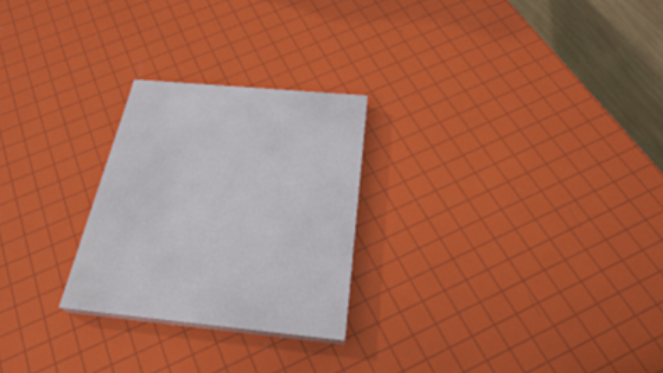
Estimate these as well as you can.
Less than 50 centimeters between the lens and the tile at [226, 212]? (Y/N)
Y.

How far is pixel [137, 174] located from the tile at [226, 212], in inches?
1.7 inches.

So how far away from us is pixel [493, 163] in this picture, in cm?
23.4 centimeters.

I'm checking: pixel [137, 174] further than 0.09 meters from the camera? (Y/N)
Y.

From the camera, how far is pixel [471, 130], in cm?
24.2 centimeters.

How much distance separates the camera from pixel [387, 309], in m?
0.204 meters.

